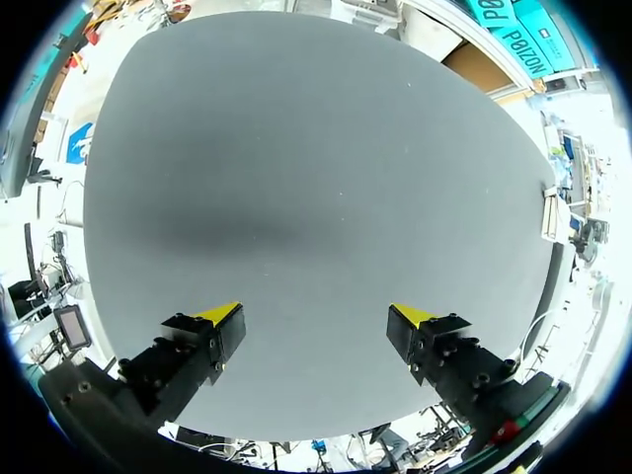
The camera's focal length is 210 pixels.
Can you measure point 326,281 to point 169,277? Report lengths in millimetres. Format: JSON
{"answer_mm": 173}
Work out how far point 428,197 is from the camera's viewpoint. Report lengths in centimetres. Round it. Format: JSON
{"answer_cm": 22}
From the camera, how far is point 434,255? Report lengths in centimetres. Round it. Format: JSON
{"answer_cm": 24}
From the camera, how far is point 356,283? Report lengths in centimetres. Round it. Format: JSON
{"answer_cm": 22}
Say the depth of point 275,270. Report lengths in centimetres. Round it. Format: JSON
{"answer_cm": 20}
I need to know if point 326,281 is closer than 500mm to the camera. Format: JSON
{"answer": true}
